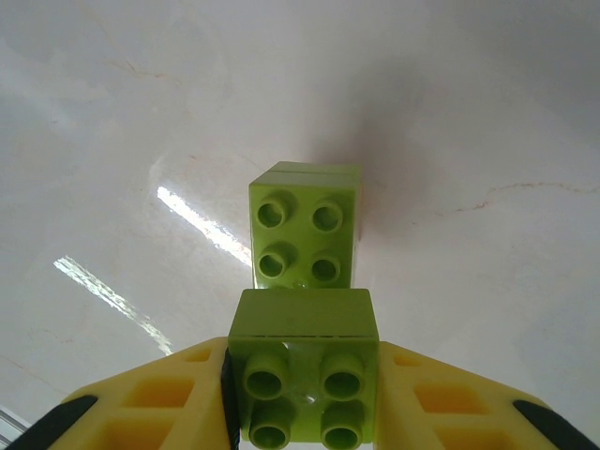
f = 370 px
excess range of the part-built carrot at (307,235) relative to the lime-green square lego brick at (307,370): 2.8 cm
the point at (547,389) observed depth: 19.5 cm
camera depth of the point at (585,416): 19.6 cm
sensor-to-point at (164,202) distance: 20.2 cm
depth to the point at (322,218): 10.4 cm
